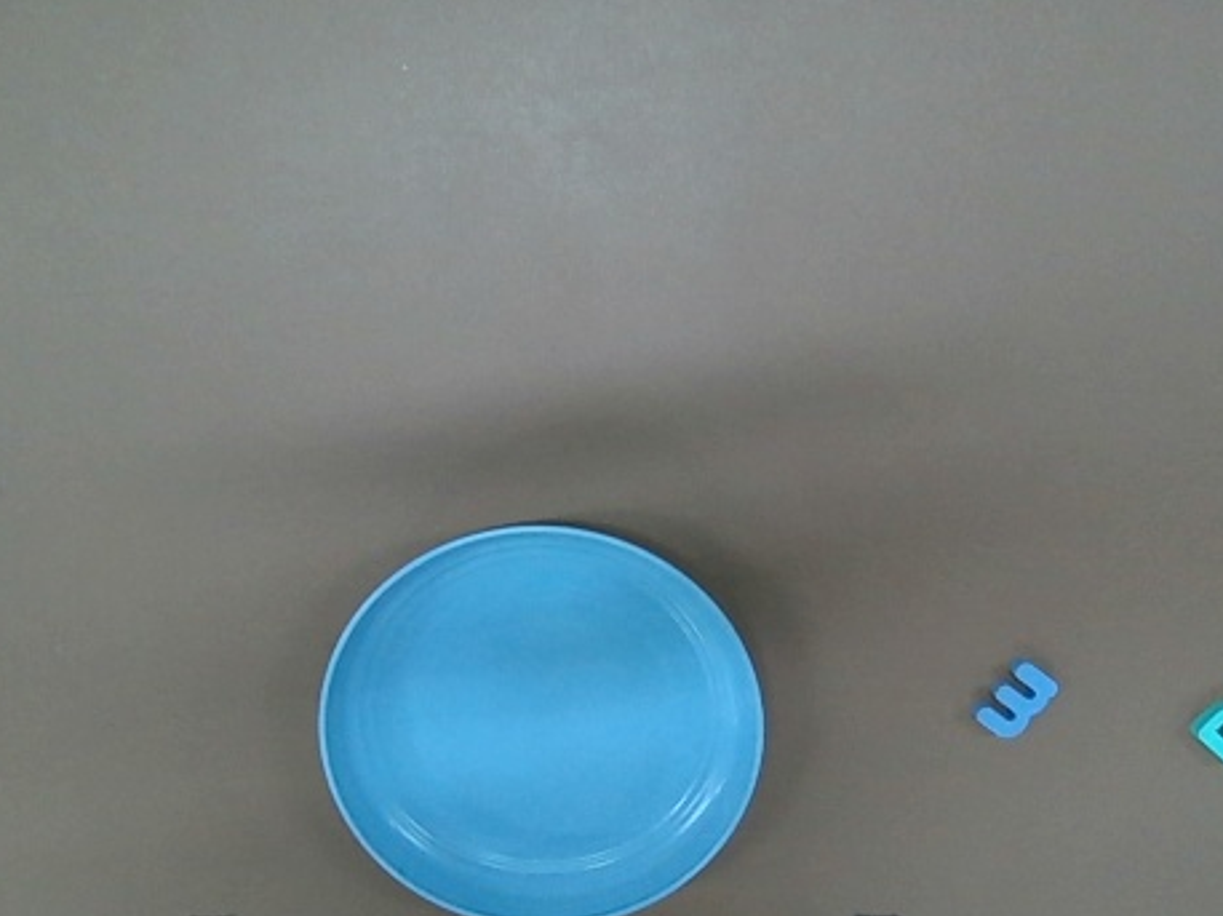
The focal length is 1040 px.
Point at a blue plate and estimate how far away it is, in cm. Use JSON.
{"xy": [543, 722], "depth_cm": 48.0}
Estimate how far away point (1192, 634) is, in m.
0.48
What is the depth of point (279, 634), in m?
0.47
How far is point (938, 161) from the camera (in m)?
0.42
